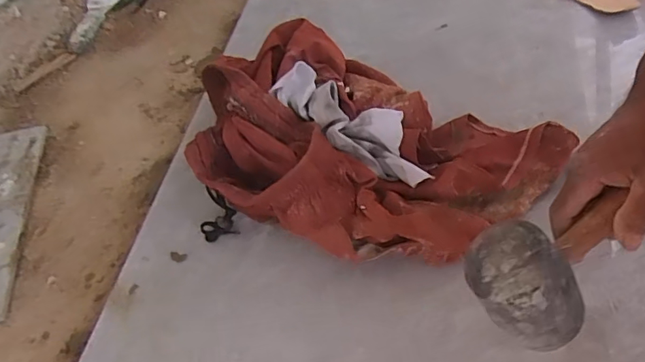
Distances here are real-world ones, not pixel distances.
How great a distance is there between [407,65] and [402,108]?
0.17 meters

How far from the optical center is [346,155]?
0.58m

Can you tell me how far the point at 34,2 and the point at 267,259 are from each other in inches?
27.08

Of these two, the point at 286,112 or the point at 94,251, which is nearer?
the point at 286,112

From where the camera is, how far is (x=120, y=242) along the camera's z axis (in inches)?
27.74

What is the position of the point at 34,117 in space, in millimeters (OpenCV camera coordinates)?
(-421, -98, 861)

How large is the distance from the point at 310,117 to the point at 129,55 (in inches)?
18.75

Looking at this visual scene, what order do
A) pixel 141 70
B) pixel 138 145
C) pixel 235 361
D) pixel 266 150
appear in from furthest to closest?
pixel 141 70 → pixel 138 145 → pixel 266 150 → pixel 235 361

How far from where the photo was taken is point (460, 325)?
50.7cm

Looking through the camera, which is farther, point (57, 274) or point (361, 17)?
point (361, 17)

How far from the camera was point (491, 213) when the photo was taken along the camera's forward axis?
1.809ft

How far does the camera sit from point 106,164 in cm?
78.8

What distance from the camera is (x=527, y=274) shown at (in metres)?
0.33

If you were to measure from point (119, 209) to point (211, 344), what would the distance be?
0.27 metres

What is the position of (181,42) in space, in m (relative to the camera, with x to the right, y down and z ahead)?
(-0.234, -0.237, 0.934)

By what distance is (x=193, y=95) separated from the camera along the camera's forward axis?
0.85 metres

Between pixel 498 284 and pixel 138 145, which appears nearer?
pixel 498 284

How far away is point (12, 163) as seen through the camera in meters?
0.80

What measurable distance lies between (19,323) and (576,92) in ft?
2.42

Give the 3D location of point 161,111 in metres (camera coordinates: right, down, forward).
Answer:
(-0.238, -0.107, 0.840)

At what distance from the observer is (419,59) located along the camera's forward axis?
73.9 centimetres

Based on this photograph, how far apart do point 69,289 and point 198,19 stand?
51.3cm

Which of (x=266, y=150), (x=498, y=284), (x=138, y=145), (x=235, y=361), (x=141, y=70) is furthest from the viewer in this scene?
(x=141, y=70)
